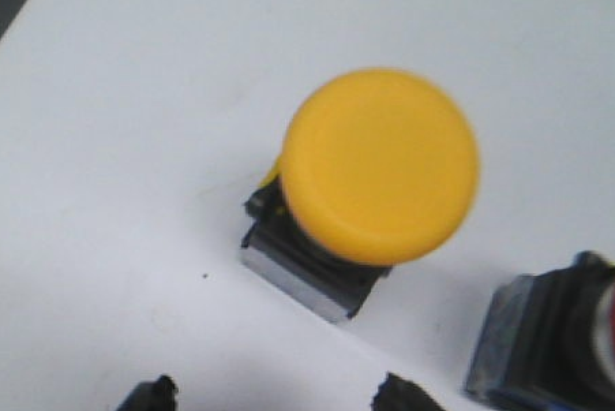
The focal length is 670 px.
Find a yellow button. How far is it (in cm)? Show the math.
Position in the image: (378, 157)
Edges: (309, 97), (447, 236)
Apparent size = √((447 − 309)² + (236 − 97)²) = 196 px
Real size ≈ 3.8 cm
Depth = focal length × real size ÷ apparent size = 670 × 3.8 ÷ 196 = 13.0 cm
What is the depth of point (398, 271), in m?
0.20
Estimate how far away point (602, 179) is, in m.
0.22
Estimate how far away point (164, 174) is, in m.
0.20
